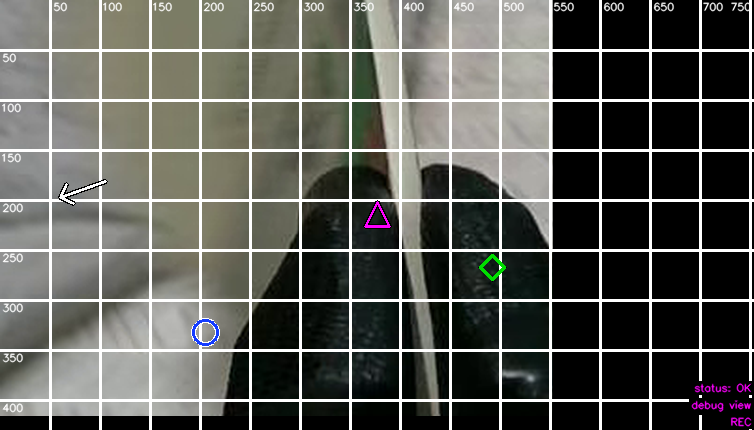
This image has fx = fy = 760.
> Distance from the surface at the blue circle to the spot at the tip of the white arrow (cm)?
16.1 cm.
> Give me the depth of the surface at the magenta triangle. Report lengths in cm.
7.8 cm.
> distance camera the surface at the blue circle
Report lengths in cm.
47.3 cm.
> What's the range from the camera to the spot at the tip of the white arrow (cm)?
55.5 cm.
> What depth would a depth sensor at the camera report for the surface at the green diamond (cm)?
7.1 cm.
